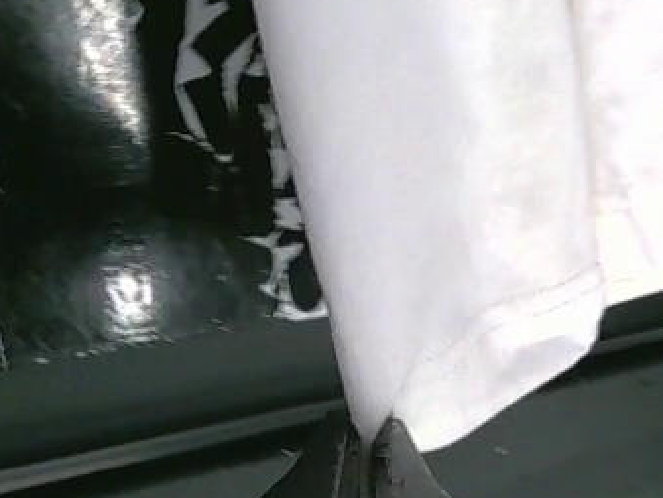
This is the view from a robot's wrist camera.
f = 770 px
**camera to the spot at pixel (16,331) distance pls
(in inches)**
7.1 inches

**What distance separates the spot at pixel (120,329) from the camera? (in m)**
0.190 meters

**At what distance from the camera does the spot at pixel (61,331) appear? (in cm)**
18.4 centimeters

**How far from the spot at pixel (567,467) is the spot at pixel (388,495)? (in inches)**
8.1 inches

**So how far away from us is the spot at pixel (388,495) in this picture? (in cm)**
9.8 centimeters

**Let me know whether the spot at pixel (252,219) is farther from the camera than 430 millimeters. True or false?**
False

